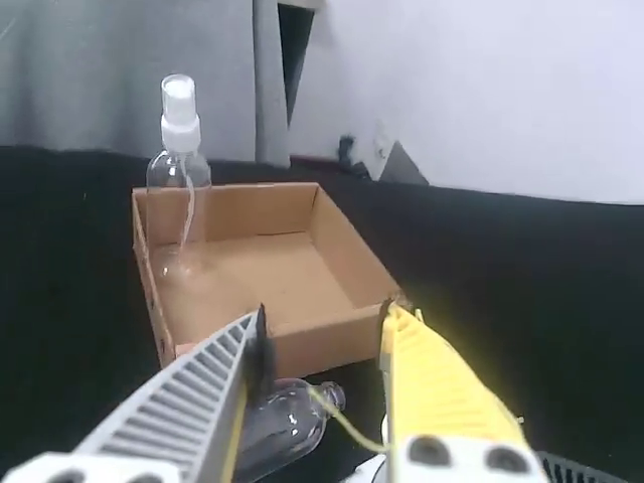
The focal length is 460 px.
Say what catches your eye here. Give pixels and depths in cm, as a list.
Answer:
- topless bottle (287, 428): 25.2 cm

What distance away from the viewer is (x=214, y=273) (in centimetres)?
37.9

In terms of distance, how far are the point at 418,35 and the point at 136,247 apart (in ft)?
4.256

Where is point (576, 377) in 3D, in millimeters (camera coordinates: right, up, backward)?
(209, -110, -361)

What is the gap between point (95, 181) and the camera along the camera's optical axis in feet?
1.364

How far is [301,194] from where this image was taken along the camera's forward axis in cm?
43.4

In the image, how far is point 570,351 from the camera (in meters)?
0.383

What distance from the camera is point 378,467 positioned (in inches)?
10.36

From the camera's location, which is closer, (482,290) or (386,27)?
(482,290)

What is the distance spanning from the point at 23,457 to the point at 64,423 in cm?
2.4

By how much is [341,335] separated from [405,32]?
1.387 m

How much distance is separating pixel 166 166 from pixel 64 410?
0.160 m

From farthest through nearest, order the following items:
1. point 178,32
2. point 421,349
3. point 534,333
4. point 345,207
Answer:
point 178,32 > point 345,207 > point 534,333 > point 421,349

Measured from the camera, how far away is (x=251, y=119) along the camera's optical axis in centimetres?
76.4

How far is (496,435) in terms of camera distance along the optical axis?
81mm

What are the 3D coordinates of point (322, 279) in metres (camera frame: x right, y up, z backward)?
(0.010, -0.035, -0.395)

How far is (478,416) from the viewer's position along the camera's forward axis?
86mm

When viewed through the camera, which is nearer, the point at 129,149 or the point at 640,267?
the point at 640,267
